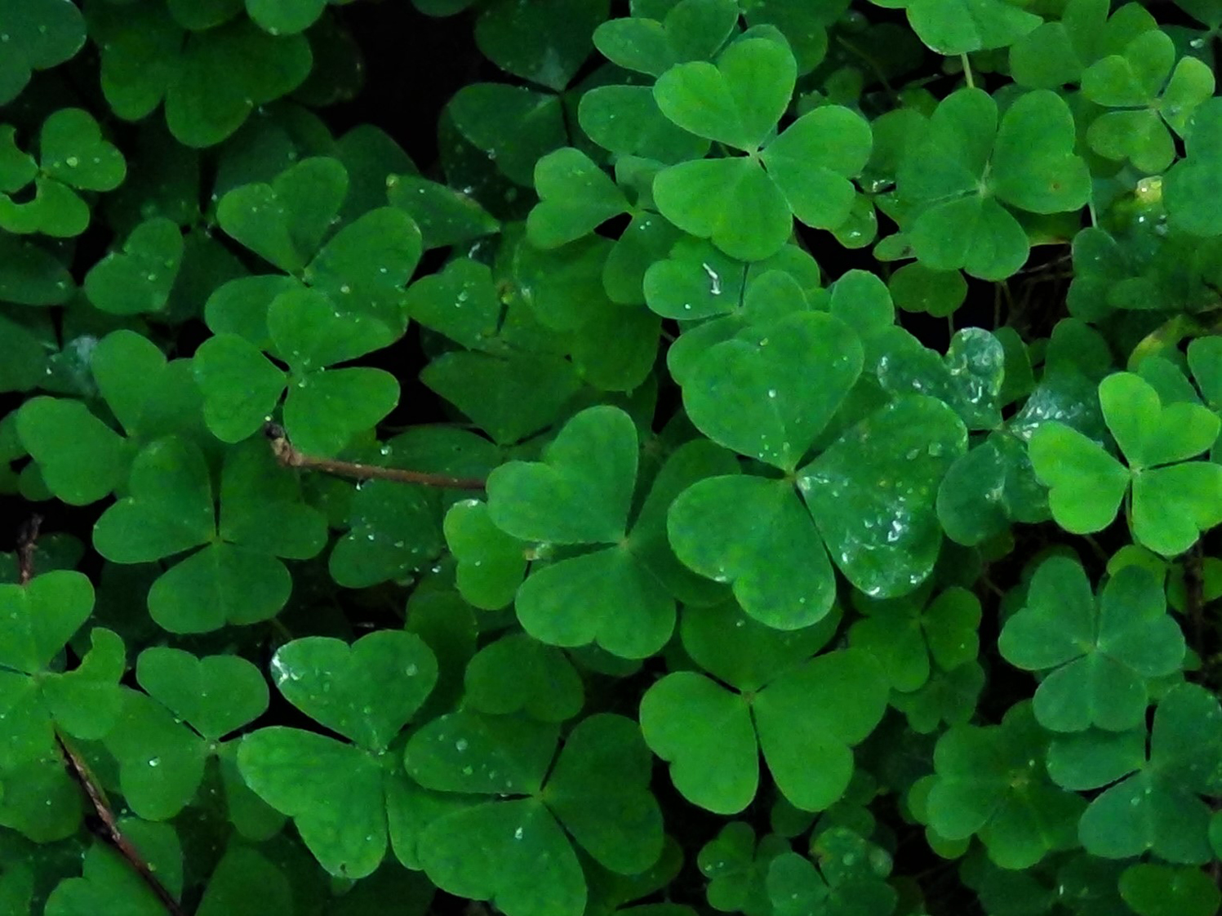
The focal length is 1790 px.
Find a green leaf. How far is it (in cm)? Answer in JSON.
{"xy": [884, 493], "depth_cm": 22.3}
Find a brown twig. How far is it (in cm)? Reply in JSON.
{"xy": [358, 467], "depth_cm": 25.0}
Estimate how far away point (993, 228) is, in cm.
24.7
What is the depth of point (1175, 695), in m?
0.225
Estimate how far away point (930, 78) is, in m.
0.277
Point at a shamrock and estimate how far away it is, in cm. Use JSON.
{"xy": [332, 764], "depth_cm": 23.5}
